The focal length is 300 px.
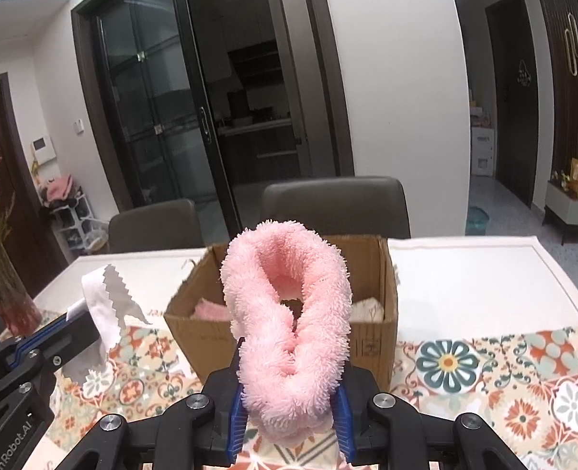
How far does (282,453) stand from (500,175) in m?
3.621

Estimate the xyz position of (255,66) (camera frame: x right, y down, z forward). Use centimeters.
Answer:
(-39.4, -205.2, 315.8)

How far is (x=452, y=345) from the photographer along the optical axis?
0.345 m

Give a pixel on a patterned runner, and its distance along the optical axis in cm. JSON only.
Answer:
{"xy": [525, 398], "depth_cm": 23.5}

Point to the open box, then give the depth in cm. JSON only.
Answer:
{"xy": [376, 331], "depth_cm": 22.6}

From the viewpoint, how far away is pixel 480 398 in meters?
0.261

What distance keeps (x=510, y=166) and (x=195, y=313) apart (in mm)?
3402

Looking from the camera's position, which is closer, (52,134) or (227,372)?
(227,372)

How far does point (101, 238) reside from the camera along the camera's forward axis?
1730mm

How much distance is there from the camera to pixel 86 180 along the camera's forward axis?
5.772 ft

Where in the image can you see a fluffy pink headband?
[290,316]

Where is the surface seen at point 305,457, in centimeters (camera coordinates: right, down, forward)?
(1.8, 23.7, 25.2)

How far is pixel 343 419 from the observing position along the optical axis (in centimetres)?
7.1

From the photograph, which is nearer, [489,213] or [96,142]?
[96,142]

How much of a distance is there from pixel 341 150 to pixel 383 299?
1.142 metres

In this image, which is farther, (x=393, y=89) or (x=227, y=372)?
(x=393, y=89)

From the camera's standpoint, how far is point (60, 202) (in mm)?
1619

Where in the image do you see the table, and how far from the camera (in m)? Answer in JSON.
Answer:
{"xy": [477, 282], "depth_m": 0.448}

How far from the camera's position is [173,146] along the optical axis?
1.656m

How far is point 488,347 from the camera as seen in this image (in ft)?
1.062

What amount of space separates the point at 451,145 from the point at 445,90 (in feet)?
0.888
